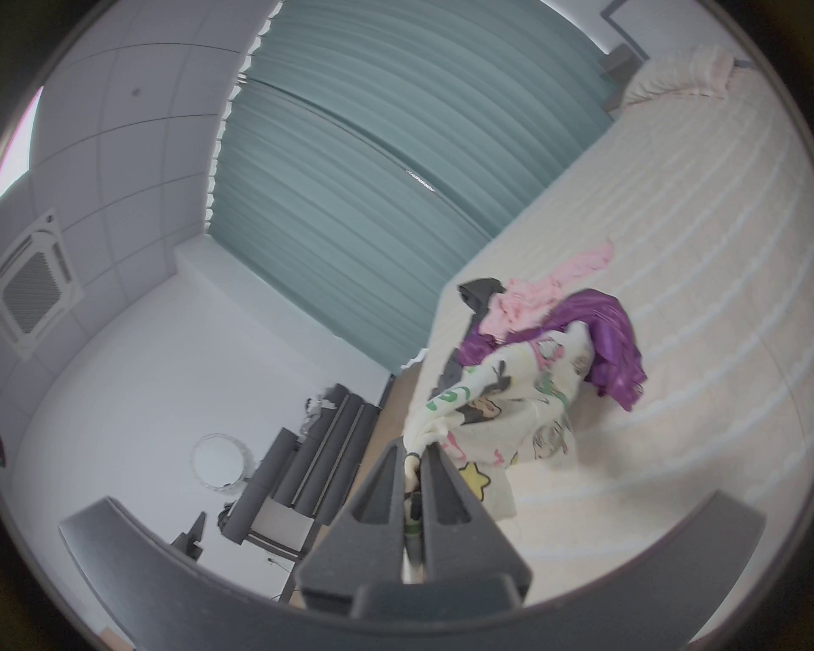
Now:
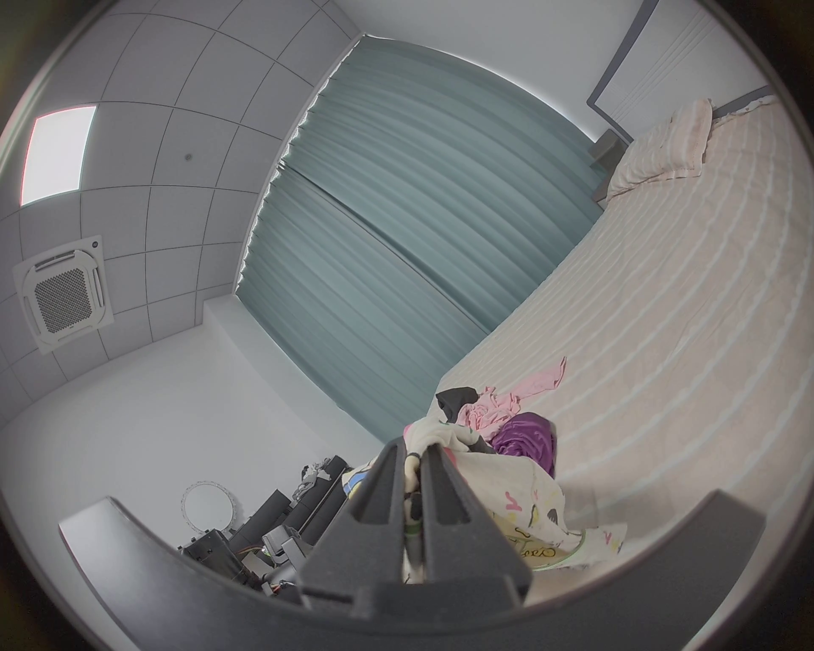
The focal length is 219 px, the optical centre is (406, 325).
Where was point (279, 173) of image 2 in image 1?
[239, 88]
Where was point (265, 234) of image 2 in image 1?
[230, 158]
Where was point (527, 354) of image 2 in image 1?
[554, 243]
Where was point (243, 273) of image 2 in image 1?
[211, 207]
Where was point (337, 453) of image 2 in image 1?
[338, 381]
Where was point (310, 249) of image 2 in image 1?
[283, 163]
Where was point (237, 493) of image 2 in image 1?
[245, 440]
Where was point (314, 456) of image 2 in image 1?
[316, 388]
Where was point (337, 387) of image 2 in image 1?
[329, 313]
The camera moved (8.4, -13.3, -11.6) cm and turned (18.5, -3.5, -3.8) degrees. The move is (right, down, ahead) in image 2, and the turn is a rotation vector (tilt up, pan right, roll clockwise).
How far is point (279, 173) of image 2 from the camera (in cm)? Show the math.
Match in image 1: (239, 88)
Lens distortion: too large to triangulate
Depth by eye ≈ 173.7 cm
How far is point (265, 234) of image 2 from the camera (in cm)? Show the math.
Match in image 1: (230, 158)
Lens distortion: too large to triangulate
Depth by eye ≈ 200.6 cm
